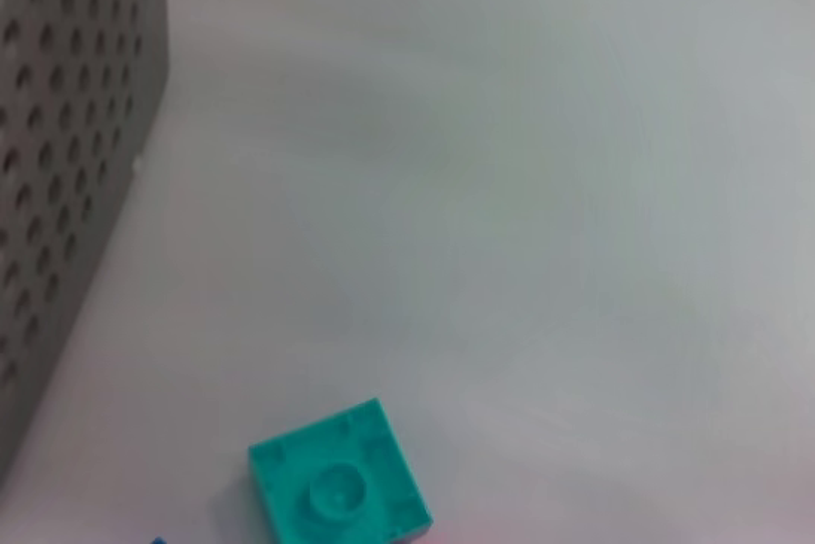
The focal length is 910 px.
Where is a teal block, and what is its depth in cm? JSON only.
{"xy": [341, 486], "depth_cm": 19.9}
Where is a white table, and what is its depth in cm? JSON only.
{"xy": [565, 158], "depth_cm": 28.0}
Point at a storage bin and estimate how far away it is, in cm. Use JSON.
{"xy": [69, 81], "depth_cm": 17.2}
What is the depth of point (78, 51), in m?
0.173
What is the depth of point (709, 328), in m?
0.253
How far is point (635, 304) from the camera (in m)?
0.253
